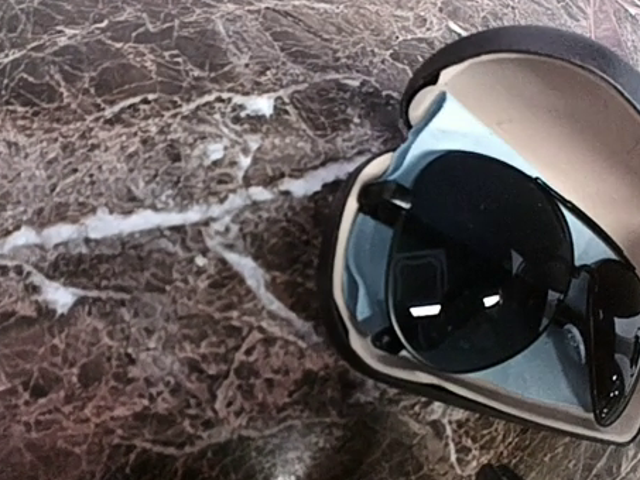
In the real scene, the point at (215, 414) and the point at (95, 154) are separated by 6.8 centimetres, point to point.
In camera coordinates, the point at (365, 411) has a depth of 12.4 centimetres.
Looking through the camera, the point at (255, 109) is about 12.7 centimetres away.
